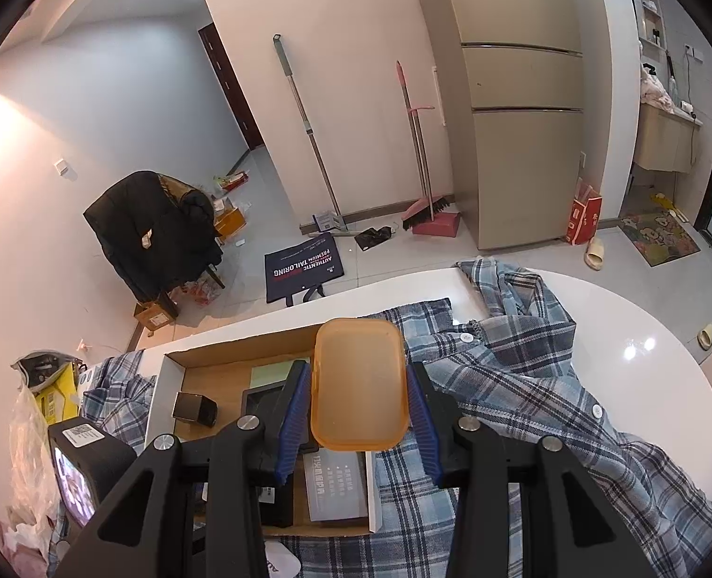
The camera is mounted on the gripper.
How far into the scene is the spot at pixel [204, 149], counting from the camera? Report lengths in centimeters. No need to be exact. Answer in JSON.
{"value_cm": 263}

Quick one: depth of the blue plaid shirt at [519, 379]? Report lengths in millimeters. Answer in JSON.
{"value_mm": 192}

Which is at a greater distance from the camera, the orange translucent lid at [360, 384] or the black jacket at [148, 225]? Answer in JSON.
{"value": "black jacket"}

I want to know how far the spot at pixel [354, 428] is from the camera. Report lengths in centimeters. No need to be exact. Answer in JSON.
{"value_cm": 10}

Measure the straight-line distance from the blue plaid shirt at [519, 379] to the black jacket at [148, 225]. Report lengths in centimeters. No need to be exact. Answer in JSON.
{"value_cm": 146}

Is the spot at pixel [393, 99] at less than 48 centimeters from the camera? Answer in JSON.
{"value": false}

